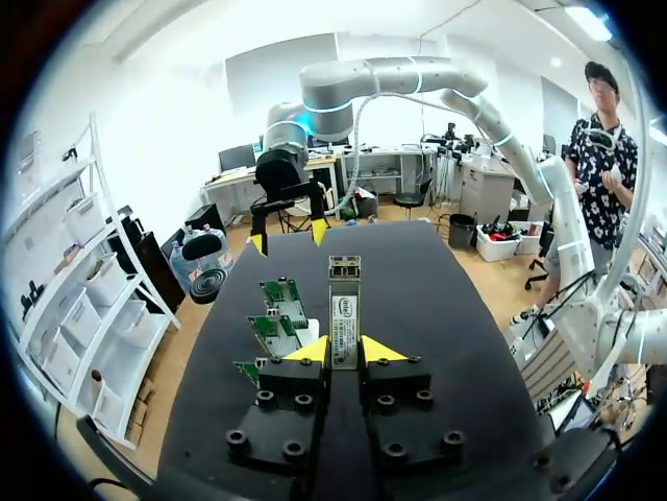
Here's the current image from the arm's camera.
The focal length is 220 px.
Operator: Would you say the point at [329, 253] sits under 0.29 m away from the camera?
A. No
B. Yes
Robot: A
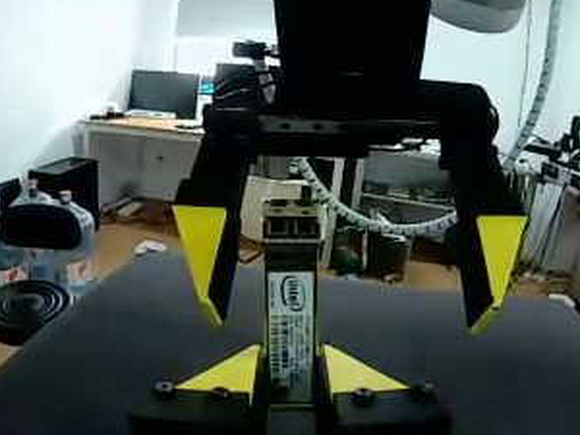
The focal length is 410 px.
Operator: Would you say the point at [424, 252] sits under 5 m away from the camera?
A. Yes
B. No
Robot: A
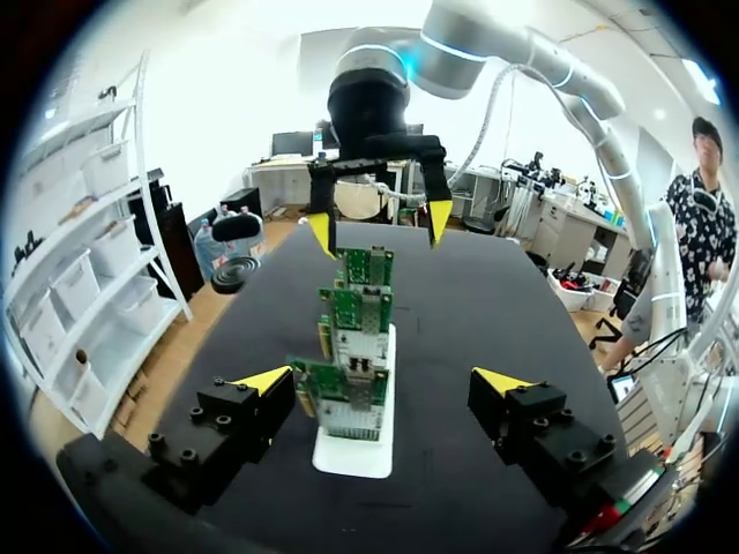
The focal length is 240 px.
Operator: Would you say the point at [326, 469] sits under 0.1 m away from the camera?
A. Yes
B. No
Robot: B
